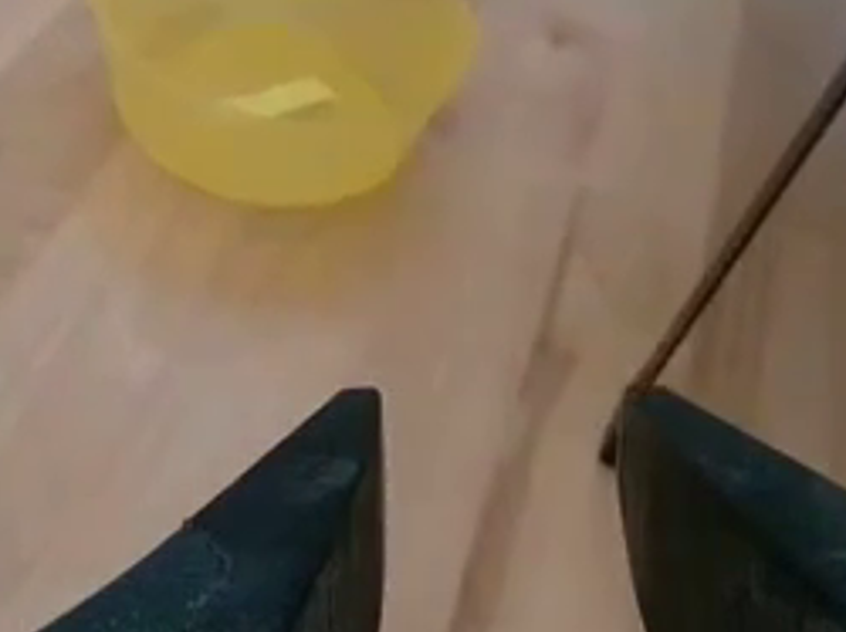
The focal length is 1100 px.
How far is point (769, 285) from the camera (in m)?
0.372
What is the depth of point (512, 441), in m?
0.303
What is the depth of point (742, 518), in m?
0.076
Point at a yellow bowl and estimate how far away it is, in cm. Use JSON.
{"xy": [285, 25], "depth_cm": 39.0}
